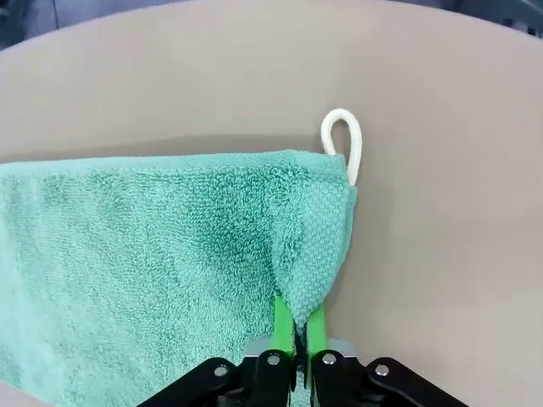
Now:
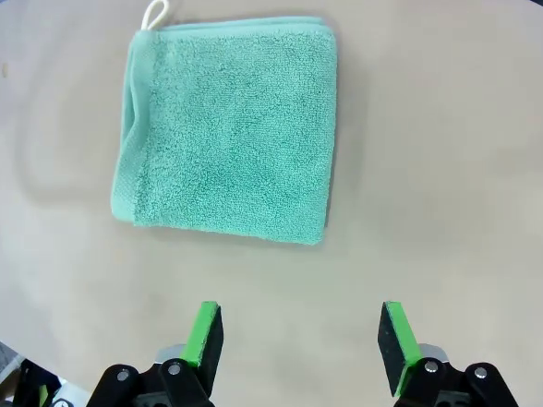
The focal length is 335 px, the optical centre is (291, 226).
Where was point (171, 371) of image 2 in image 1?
on the gripper
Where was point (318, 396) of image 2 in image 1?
out of view
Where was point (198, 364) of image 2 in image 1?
on the gripper
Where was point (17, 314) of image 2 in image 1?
out of view
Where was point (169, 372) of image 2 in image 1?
on the gripper
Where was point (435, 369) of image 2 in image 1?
on the gripper
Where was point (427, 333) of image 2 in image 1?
out of view
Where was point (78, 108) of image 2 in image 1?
out of view
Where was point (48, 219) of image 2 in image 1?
out of view
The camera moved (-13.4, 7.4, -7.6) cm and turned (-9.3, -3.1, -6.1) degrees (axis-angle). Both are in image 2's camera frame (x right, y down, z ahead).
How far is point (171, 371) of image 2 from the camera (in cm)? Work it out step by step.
Same point in image 1: it moves with the camera, so can't triangulate
Depth by eye: about 9.7 cm
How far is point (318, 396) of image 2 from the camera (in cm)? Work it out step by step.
Same point in image 1: out of view, so can't triangulate
Depth by eye: about 35.4 cm
